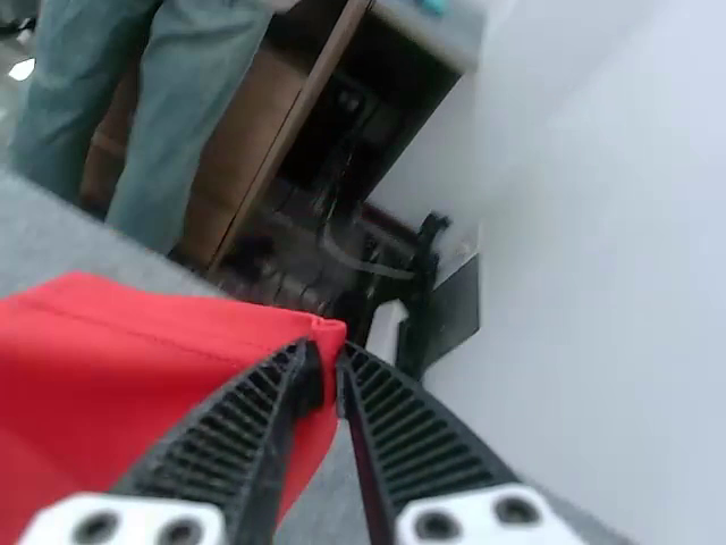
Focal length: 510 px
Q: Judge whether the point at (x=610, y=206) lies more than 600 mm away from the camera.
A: Yes.
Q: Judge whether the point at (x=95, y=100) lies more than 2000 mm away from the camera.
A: No.
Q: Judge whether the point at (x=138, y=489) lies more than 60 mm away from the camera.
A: Yes.
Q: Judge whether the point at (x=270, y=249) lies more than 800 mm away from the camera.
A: Yes.
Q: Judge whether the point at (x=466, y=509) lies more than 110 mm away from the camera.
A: No.
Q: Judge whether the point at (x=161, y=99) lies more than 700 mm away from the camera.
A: Yes.
